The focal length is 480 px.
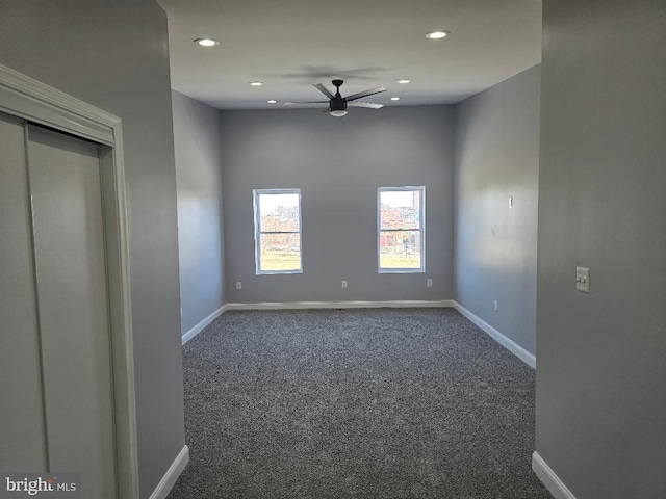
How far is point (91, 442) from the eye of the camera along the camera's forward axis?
2.02 m

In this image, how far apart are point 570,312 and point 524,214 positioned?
2.68 m

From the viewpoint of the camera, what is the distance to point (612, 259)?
2.01m

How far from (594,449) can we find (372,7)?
2702 millimetres

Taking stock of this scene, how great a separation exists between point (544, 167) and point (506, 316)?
3.12 m

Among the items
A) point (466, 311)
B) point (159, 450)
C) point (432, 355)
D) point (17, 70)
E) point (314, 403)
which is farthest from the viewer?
point (466, 311)

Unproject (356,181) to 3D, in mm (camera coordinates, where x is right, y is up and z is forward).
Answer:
(355, 1032, 7305)

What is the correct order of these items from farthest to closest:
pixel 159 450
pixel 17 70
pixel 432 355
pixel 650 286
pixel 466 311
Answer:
1. pixel 466 311
2. pixel 432 355
3. pixel 159 450
4. pixel 650 286
5. pixel 17 70

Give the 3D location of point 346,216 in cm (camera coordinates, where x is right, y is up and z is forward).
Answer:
(20, 50, 736)

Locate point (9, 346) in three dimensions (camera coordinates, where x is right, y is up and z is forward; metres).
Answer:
(-1.00, -0.30, 1.50)

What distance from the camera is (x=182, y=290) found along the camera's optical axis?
5.60 metres

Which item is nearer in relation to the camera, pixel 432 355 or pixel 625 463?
pixel 625 463

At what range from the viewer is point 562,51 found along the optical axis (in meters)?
2.39

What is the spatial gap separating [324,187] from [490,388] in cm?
410

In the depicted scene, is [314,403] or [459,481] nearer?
[459,481]

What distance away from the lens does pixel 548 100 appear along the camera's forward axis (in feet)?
8.40

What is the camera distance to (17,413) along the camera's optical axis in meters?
1.52

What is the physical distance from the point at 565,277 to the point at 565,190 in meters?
0.43

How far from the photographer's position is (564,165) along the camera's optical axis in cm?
242

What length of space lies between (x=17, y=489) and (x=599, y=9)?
2.83m

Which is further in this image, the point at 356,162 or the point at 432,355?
the point at 356,162

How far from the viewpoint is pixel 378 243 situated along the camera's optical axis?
7.41 m

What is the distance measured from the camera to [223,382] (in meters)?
4.40
